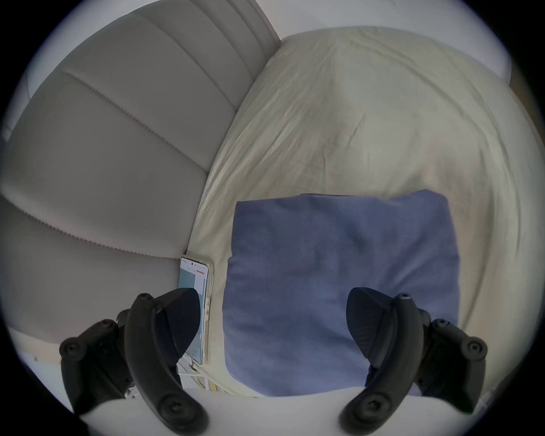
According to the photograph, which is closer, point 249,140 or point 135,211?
point 135,211

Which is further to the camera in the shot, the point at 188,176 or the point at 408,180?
the point at 188,176

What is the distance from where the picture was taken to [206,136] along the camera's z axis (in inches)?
9.86

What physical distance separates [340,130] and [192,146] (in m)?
0.23

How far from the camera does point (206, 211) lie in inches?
9.53

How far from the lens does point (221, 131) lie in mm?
279

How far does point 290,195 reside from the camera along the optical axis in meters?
0.19

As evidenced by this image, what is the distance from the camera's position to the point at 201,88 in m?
0.21

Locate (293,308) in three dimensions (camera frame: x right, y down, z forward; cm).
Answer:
(2.1, 9.3, 15.0)

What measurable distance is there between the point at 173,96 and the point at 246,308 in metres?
0.32

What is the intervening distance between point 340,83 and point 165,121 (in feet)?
0.98

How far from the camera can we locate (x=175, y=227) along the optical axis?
218mm

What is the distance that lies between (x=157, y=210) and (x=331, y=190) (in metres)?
0.23

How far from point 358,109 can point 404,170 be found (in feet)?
0.38

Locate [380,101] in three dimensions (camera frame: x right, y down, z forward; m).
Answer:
(0.164, -0.179, 0.166)

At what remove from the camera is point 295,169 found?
0.642 ft

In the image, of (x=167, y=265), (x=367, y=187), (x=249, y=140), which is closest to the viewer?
(x=367, y=187)

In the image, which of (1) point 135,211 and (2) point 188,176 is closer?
(1) point 135,211

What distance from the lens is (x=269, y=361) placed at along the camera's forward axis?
13.6cm

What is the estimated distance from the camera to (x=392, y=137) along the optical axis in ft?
0.49

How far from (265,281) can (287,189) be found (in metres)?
0.11

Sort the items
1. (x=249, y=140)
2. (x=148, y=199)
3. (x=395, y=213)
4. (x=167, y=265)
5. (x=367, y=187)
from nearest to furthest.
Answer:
1. (x=395, y=213)
2. (x=367, y=187)
3. (x=148, y=199)
4. (x=167, y=265)
5. (x=249, y=140)

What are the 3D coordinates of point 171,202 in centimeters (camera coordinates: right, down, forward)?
(-15.1, -2.4, 20.9)
